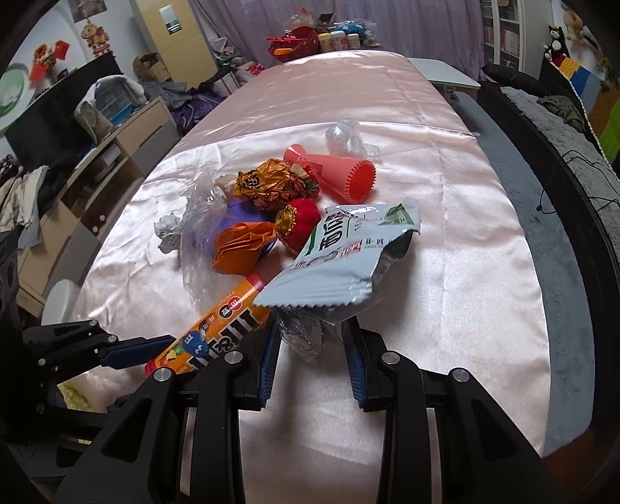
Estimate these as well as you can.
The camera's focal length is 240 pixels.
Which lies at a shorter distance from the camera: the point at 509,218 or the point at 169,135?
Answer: Pretty sure it's the point at 509,218.
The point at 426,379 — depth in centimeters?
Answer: 6.7 cm or so.
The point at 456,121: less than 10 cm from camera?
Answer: no
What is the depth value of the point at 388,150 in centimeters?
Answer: I'd estimate 22.0 cm.
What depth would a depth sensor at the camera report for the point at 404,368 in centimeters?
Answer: I'd estimate 7.0 cm.
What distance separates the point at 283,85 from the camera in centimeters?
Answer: Roughly 47.4 cm from the viewpoint.
